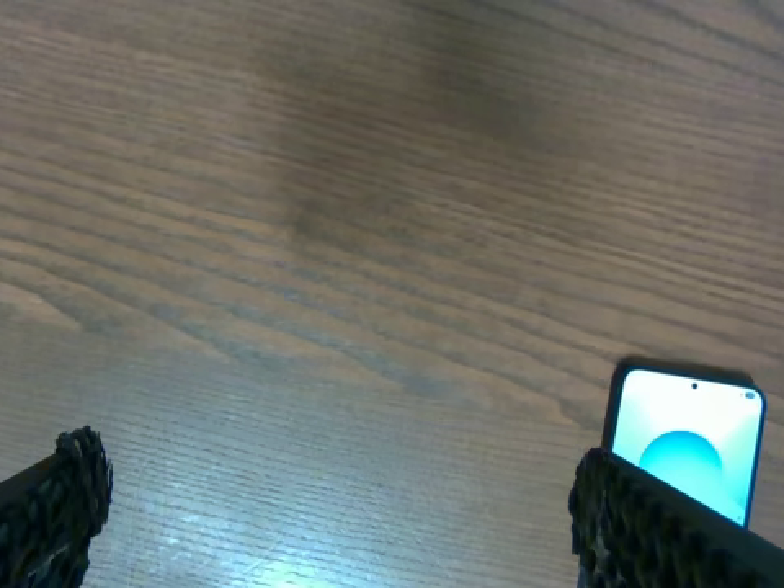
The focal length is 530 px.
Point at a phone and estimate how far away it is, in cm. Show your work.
Pixel: (686, 409)
Edge pixels: (604, 427), (759, 452)
Span in the image = sqrt((759 - 604)**2 + (452 - 427)**2) = 157 px
Real span ~ 7.8 cm
Distance = focal length * real span / span in the image = 530 * 7.8 / 157 = 26.3 cm
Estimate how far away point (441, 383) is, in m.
0.267
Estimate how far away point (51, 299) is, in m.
0.260
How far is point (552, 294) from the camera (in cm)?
27.1
